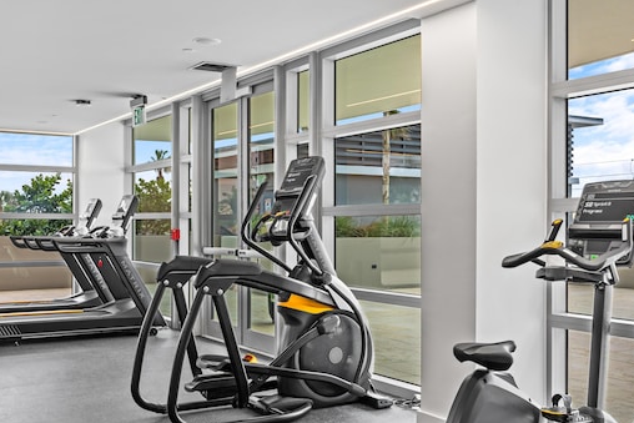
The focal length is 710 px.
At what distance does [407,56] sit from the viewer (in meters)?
5.19

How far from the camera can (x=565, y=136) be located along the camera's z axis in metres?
4.21

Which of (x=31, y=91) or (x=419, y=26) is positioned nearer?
(x=419, y=26)

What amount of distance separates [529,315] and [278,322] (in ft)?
8.72

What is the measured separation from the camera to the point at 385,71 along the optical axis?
211 inches

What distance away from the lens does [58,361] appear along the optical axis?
20.6 ft

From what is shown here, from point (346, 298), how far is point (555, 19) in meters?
2.13

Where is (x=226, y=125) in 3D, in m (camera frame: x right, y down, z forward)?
(-0.95, -0.90, 7.44)

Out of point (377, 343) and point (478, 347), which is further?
point (377, 343)

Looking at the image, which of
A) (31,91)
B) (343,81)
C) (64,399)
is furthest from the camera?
(31,91)

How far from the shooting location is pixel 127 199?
806 centimetres

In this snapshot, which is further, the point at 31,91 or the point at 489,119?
the point at 31,91

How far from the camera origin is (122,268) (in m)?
7.77

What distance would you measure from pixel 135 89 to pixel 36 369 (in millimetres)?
2834

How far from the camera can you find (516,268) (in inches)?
161

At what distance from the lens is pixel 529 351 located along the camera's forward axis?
4.10m

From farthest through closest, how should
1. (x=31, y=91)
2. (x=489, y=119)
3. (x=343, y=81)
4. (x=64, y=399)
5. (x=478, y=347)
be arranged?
(x=31, y=91) → (x=343, y=81) → (x=64, y=399) → (x=489, y=119) → (x=478, y=347)

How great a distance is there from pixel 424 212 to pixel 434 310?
1.89ft

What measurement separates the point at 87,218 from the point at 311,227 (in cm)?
468

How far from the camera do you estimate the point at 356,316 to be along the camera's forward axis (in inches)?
186

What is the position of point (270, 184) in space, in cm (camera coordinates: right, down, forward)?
(-43, -25, 655)

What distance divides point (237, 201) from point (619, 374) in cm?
411

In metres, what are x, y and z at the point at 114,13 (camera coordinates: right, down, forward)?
(-1.26, -1.24, 4.42)
